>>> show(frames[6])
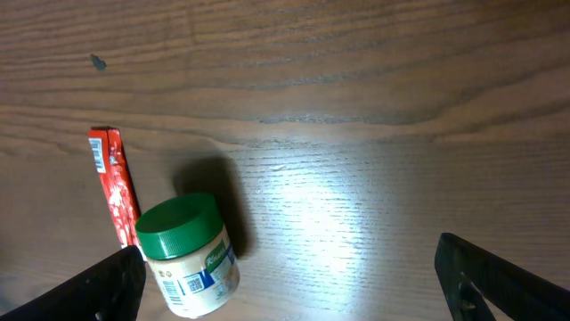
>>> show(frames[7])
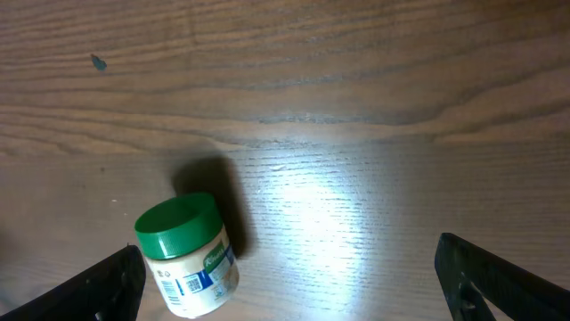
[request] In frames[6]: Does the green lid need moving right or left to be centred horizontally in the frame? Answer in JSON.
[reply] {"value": "right"}
